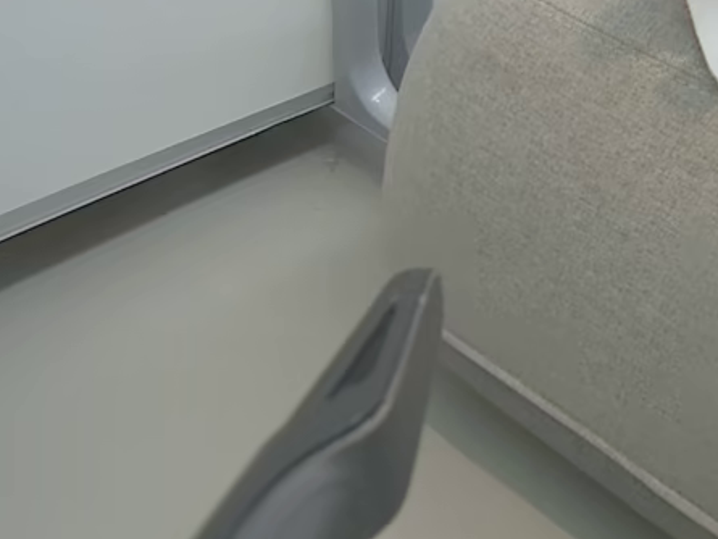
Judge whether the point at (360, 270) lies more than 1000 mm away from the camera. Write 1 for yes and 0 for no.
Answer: 0
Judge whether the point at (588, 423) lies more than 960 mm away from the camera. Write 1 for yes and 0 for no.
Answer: 0
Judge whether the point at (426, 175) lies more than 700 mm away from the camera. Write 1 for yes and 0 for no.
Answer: 0
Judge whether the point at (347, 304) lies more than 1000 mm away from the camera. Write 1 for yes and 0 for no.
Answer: 0
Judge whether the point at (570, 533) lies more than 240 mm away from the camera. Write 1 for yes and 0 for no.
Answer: 1
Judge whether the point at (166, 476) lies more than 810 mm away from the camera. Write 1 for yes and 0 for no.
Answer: 0
